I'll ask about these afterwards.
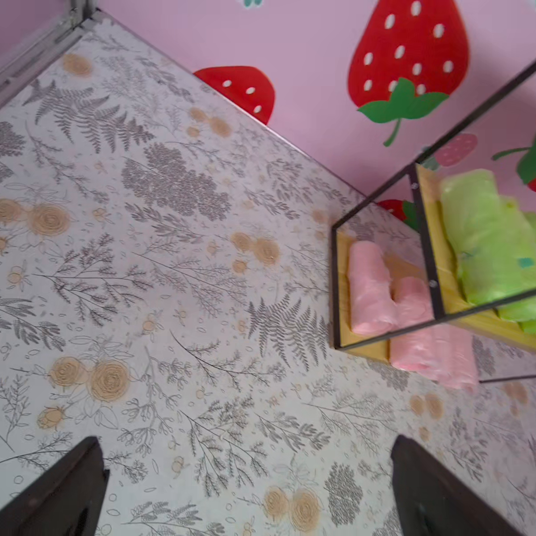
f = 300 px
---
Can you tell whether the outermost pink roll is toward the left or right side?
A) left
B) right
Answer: B
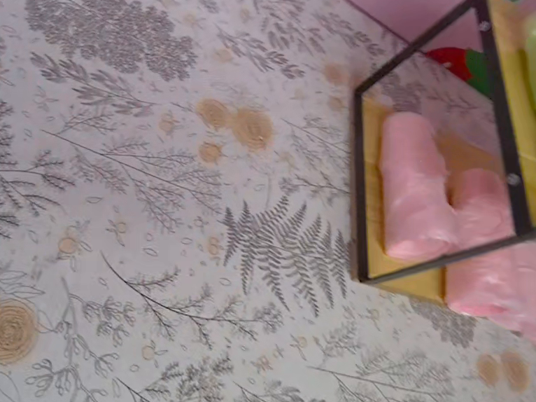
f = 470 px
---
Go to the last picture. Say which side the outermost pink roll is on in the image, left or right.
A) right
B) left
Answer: A
